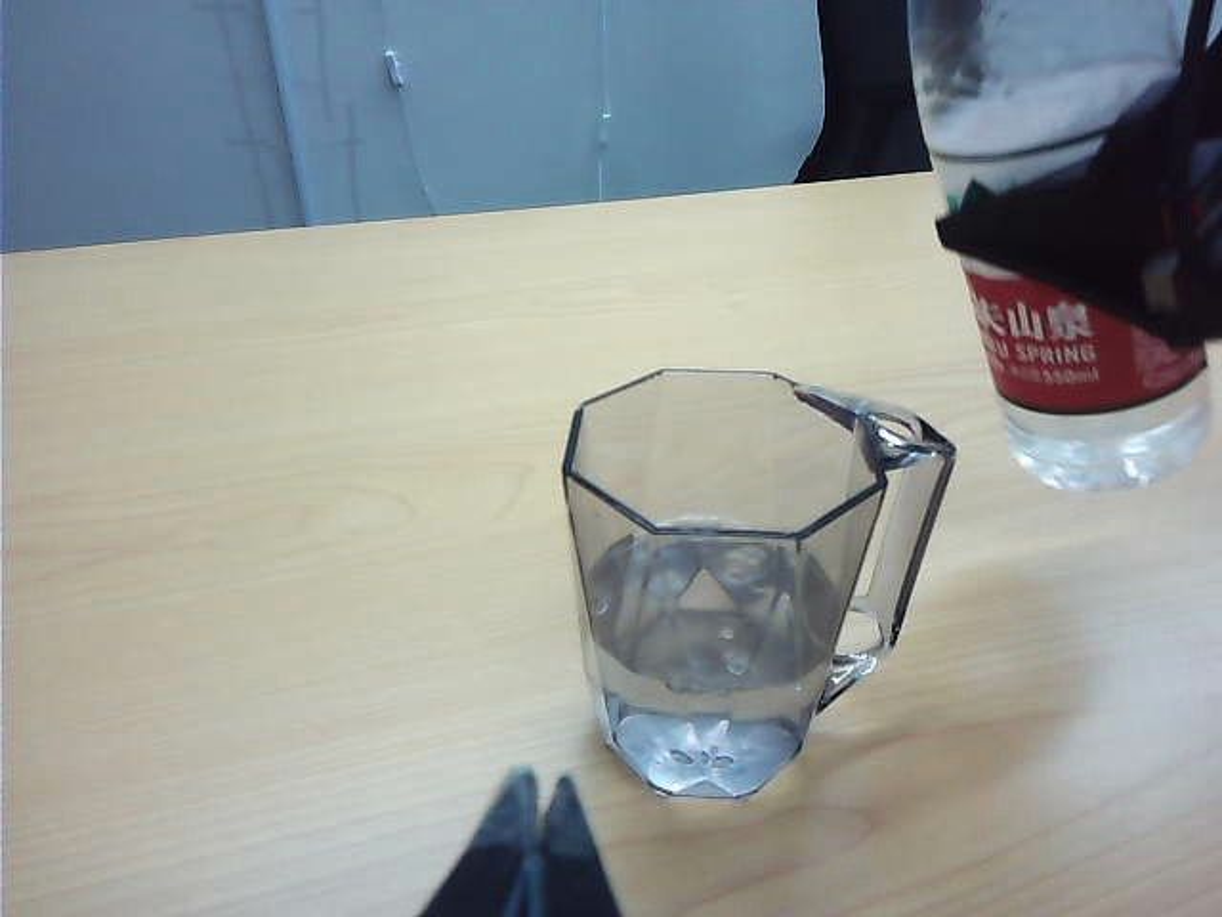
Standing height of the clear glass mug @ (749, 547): 10.2 cm
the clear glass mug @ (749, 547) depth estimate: 18.9 cm
